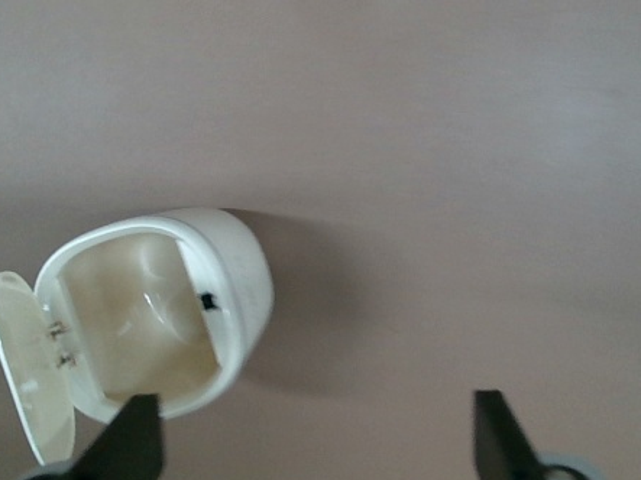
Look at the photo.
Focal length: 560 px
Right now, the glossy lid located at (28, 352) is 0.269m from the gripper tips.
